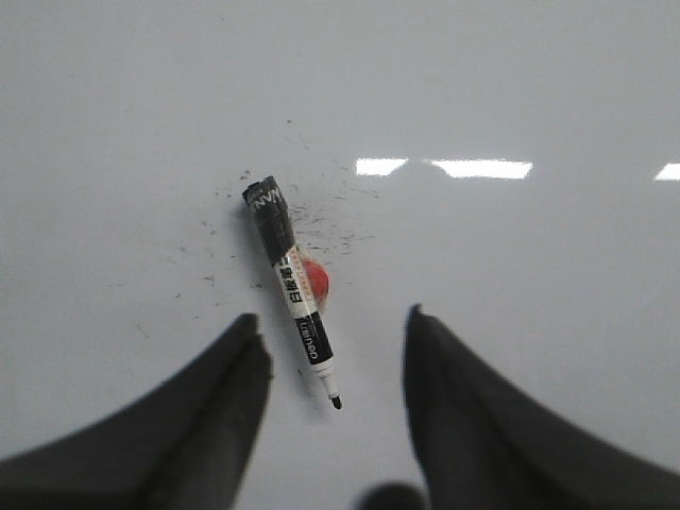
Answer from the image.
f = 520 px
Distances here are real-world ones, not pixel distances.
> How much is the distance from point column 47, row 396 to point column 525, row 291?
Close to 11.8 inches.
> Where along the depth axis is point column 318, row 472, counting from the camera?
13.1 inches.
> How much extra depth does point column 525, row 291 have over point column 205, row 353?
About 8.9 inches.
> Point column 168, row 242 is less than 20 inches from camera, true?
Yep
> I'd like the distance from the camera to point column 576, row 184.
I'd estimate 12.7 inches.
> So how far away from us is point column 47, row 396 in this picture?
Roughly 12.5 inches.
